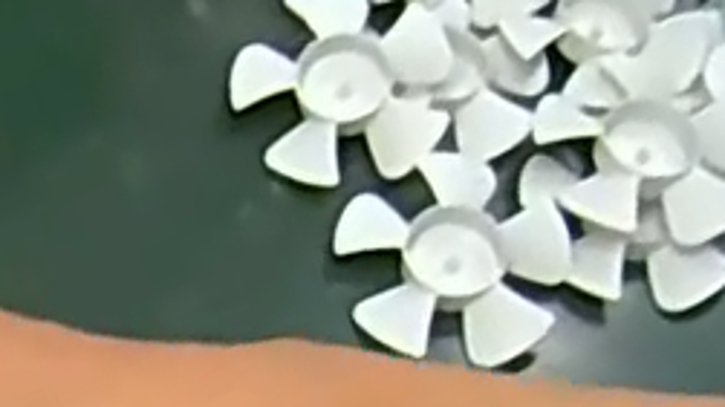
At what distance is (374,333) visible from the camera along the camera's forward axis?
19.67 inches

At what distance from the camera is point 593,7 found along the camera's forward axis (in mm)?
571

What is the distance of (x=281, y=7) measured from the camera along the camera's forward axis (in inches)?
21.85

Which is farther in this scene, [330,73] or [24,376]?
[330,73]

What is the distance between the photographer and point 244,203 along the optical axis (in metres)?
0.525

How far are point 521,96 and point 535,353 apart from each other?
91 mm

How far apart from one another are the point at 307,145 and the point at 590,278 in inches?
3.93

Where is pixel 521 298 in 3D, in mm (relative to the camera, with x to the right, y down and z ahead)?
(49, 30, 504)

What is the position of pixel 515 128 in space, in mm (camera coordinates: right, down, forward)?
(50, -24, 537)

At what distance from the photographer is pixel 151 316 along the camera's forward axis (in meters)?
0.505

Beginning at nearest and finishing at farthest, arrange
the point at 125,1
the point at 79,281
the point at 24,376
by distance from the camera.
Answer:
the point at 24,376, the point at 79,281, the point at 125,1

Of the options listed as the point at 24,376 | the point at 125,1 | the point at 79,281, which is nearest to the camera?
the point at 24,376

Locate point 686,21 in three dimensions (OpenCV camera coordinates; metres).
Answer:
(0.114, -0.064, 0.588)

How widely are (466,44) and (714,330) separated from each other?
12.7 cm

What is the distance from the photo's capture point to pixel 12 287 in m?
0.498

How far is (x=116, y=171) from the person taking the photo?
52.6 centimetres

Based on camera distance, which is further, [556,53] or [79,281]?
[556,53]

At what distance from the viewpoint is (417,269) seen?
514 millimetres

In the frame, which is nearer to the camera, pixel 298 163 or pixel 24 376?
pixel 24 376

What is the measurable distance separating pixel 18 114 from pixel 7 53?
0.026m

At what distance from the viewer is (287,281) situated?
512 millimetres

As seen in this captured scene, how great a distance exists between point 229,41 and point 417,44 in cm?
6.4

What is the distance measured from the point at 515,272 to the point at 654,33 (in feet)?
0.386
